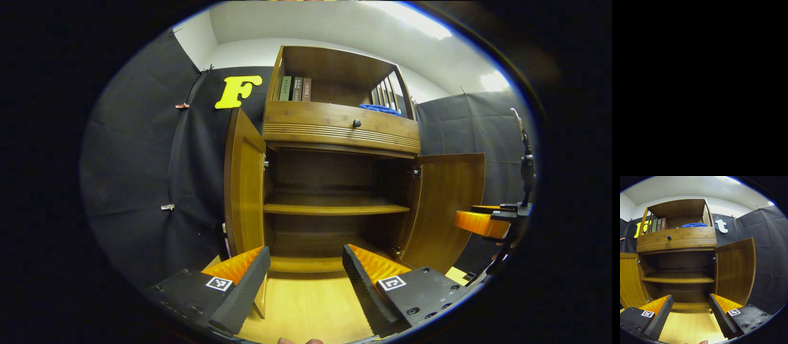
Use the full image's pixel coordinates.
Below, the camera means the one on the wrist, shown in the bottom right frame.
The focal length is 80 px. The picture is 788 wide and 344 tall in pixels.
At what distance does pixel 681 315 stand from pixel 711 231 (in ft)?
2.538

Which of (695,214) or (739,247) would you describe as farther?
(695,214)

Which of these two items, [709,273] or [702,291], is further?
[702,291]

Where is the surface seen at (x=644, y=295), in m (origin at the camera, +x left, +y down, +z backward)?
(0.453, 0.321, -0.388)

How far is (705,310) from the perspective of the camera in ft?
1.833

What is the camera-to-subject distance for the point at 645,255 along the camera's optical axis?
0.491 meters

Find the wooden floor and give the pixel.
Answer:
(688,327)

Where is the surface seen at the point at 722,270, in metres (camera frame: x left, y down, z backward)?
(-0.094, 0.058, -0.363)

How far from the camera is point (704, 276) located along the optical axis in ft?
1.923

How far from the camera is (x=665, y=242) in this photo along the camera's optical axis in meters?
0.397

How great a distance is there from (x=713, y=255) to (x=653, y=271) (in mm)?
590

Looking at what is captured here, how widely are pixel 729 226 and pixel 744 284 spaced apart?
4.082ft

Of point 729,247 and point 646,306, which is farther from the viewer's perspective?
point 729,247

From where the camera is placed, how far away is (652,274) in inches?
22.58

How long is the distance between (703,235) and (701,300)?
2.186 feet

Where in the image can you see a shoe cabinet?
(677,239)

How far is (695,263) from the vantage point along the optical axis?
2.746 feet

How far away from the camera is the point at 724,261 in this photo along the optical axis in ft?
1.114

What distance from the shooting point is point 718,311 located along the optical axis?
0.083 m
